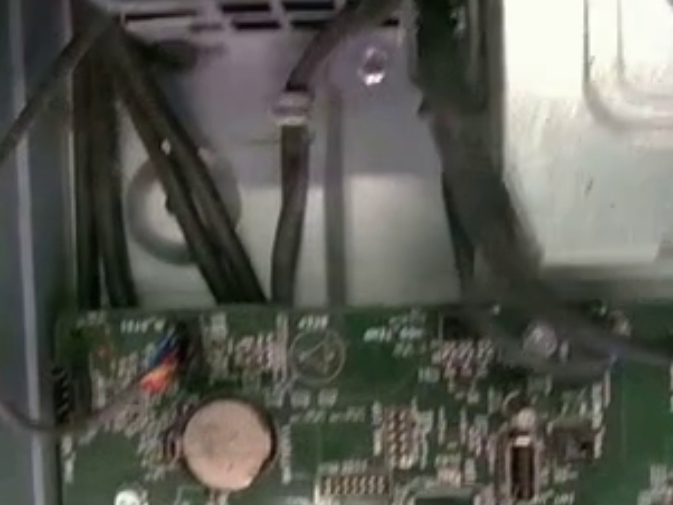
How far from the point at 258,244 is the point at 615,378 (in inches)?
3.54

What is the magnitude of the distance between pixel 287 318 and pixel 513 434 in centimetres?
5.7

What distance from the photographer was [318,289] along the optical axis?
0.707 feet

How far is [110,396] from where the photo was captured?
20.5cm

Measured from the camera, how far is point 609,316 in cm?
19.5

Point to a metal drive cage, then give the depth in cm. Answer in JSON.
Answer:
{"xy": [671, 27], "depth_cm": 11.5}

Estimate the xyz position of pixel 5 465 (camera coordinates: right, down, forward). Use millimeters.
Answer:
(-68, 44, 184)

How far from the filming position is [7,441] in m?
0.19

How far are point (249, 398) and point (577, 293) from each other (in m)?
0.08

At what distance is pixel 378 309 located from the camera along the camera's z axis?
7.88 inches

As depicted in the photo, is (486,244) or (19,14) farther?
(19,14)

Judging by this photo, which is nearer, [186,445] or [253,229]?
[186,445]

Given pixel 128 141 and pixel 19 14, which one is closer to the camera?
pixel 19 14

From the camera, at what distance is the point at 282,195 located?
8.52 inches

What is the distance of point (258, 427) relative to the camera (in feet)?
0.64

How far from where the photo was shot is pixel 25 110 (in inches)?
7.17

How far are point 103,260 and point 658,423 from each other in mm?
136

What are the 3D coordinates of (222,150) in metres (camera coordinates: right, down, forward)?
(-0.027, -0.024, 0.219)
